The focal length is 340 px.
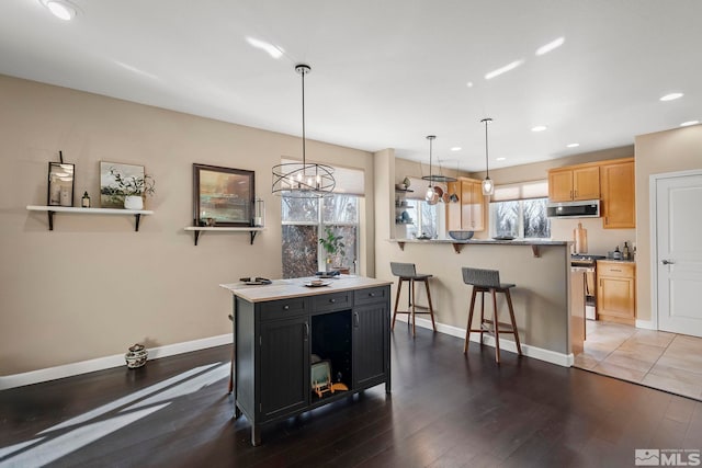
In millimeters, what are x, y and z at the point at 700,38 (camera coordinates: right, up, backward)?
(2423, 1354, -2350)

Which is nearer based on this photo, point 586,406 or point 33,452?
point 33,452

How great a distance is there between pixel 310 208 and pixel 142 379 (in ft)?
9.49

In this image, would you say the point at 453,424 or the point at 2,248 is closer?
the point at 453,424

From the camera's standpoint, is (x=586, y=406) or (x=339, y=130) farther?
(x=339, y=130)

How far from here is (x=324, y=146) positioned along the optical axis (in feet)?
16.7

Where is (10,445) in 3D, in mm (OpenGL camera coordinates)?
(-2142, -1331, -2131)

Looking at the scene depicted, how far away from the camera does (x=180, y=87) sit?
124 inches

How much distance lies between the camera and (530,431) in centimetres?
227

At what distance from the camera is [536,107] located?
3699mm

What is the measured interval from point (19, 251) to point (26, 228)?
0.21 m

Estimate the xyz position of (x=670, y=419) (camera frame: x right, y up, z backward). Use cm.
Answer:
(225, -131, -239)

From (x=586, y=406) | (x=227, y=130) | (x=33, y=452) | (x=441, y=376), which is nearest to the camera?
(x=33, y=452)

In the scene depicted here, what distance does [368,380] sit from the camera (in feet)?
8.93

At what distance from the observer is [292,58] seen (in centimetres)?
263

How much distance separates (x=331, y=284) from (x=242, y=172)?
2236 millimetres

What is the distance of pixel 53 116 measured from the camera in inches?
123

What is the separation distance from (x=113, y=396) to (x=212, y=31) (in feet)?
9.58

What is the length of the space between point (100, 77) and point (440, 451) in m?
3.94

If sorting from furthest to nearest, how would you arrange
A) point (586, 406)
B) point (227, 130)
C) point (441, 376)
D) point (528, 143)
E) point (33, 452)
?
point (528, 143) → point (227, 130) → point (441, 376) → point (586, 406) → point (33, 452)

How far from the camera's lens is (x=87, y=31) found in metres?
2.29

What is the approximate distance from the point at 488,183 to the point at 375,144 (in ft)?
5.96

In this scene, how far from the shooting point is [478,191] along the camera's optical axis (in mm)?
7207
